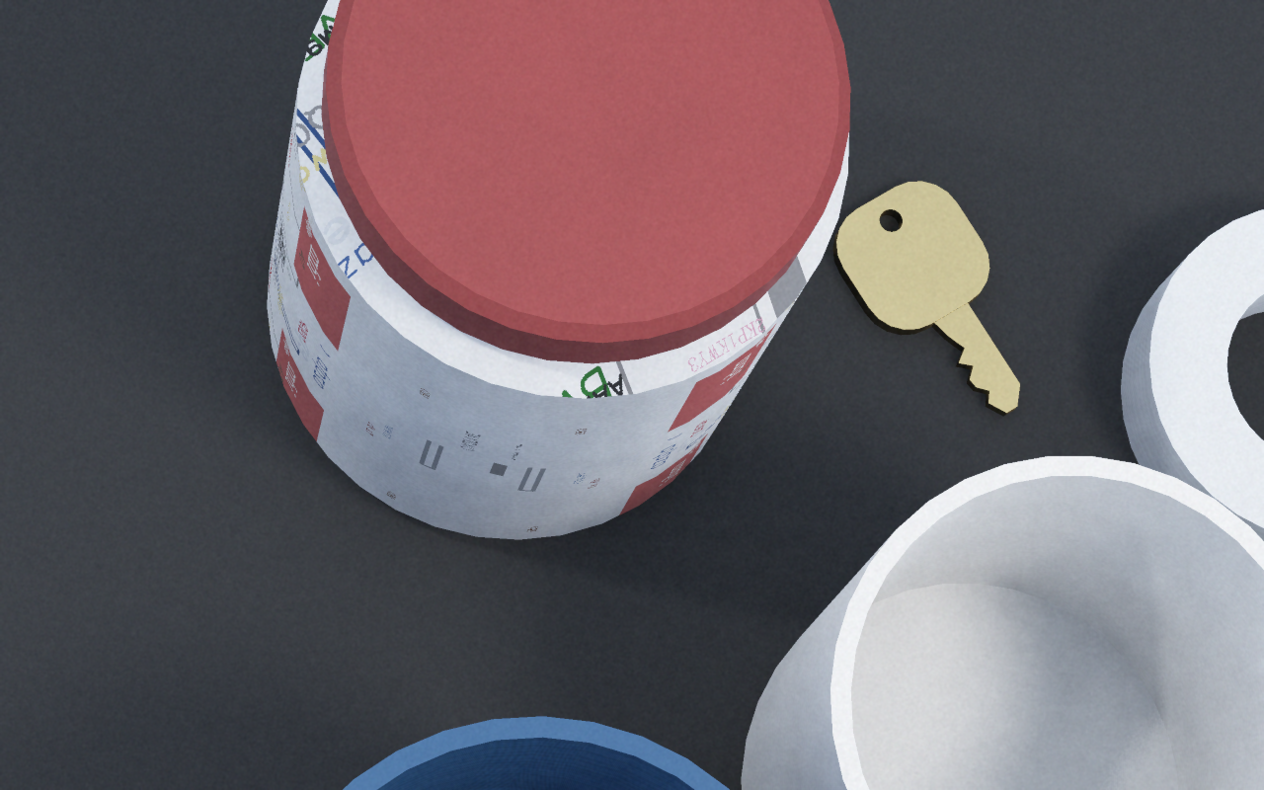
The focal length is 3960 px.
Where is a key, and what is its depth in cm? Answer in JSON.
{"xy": [925, 278], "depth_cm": 67.0}
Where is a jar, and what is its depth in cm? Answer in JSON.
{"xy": [546, 241], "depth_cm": 54.3}
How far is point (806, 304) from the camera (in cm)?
67.0
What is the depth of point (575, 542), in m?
0.654
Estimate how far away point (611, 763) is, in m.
0.566
